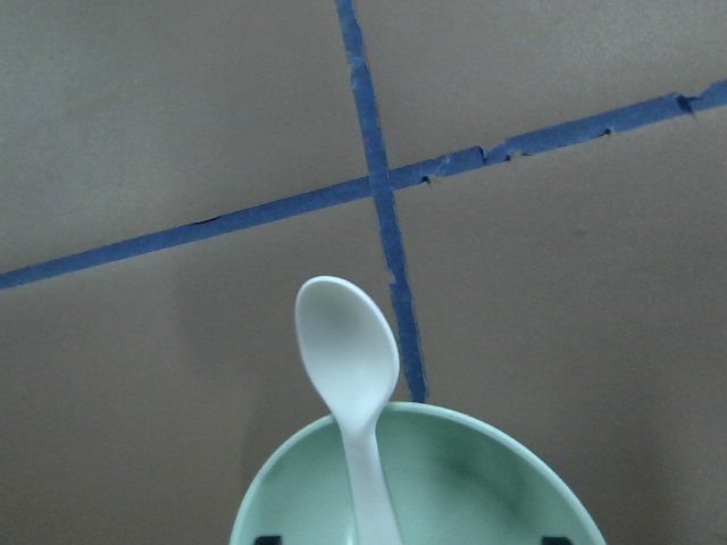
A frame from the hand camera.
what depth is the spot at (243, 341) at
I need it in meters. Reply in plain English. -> Around 0.260 m.
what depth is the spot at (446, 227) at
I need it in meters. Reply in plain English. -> Around 0.232 m.
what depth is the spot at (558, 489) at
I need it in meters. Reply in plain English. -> Around 0.160 m.
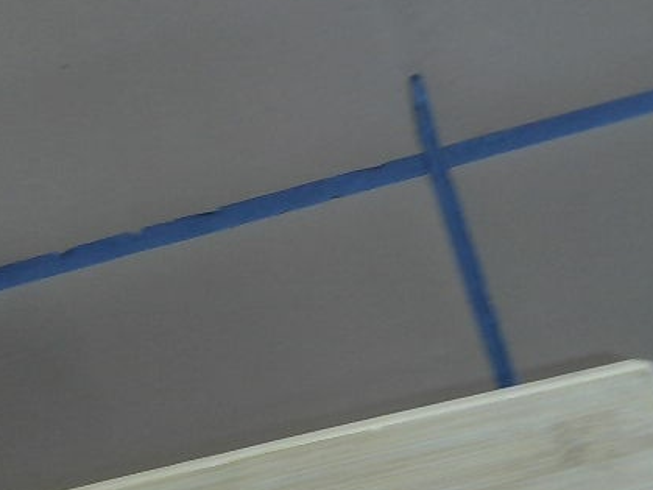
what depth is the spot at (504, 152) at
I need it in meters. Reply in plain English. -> Around 0.326 m.
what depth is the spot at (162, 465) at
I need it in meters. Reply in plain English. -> Around 0.296 m.
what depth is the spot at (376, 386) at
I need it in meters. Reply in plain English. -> Around 0.308 m.
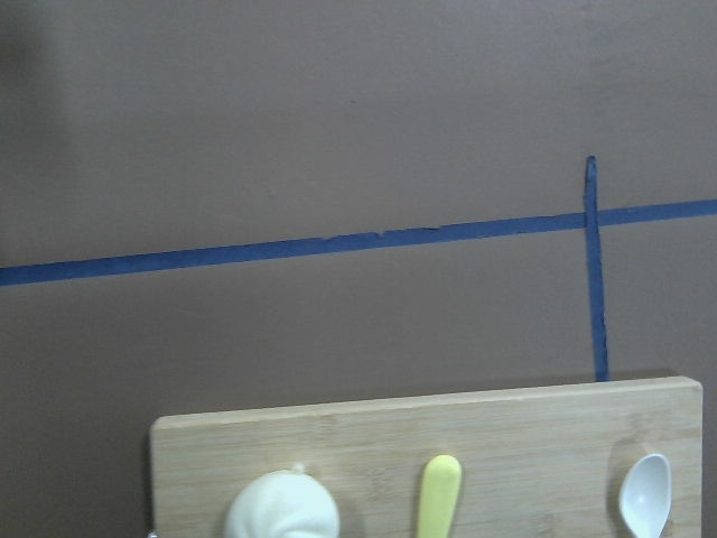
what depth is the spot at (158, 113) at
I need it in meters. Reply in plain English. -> Around 0.290 m.
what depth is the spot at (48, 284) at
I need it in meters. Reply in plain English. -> Around 0.287 m.
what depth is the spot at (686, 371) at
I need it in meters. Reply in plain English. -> Around 0.339 m.
